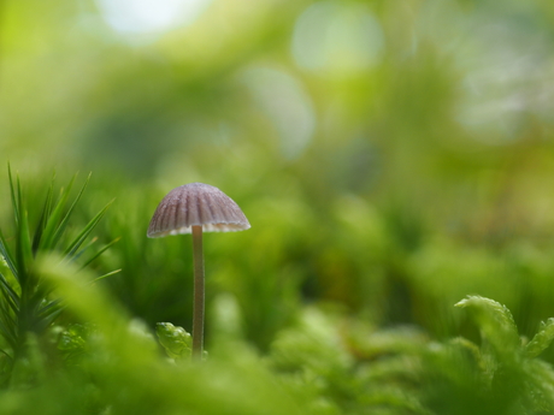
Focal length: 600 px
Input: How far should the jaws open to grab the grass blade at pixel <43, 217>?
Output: 0.1 cm
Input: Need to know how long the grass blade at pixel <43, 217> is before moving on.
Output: 1.2 cm
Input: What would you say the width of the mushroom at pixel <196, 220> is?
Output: 1.5 cm
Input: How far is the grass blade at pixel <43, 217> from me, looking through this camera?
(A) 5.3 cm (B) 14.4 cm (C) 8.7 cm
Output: (C) 8.7 cm
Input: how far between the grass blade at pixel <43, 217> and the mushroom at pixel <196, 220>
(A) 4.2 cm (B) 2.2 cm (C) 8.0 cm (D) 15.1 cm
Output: (B) 2.2 cm
